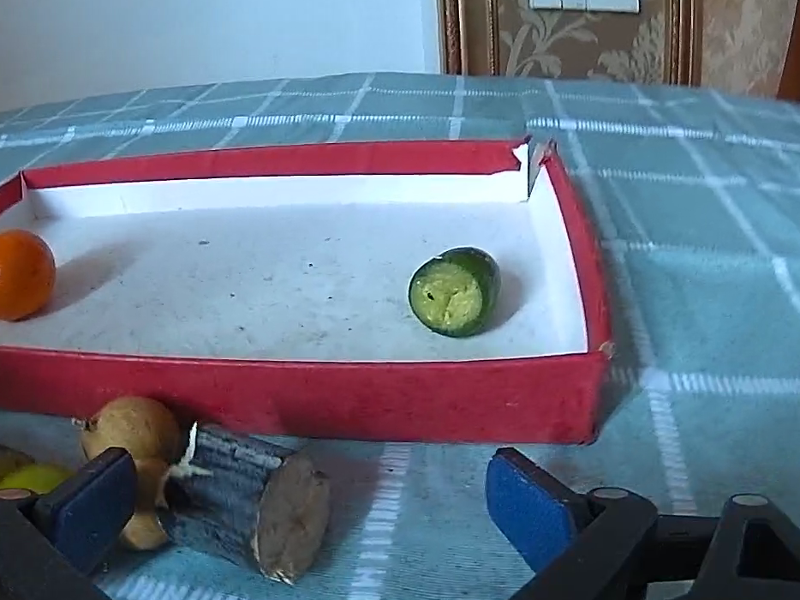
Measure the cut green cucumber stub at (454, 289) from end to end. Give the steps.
True span ≈ 3.3 cm
Edges: (454, 248), (454, 338)
Span in pixels = 338 − 248 = 90 px
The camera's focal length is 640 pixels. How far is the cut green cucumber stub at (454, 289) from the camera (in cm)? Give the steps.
Distance = focal length × true span / span in pixels = 640 × 3.3 / 90 = 23.5 cm
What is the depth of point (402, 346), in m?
0.236
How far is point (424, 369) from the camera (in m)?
0.178
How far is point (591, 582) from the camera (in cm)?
6.6
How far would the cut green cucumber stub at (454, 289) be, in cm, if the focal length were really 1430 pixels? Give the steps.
Distance = focal length × true span / span in pixels = 1430 × 3.3 / 90 = 52.4 cm
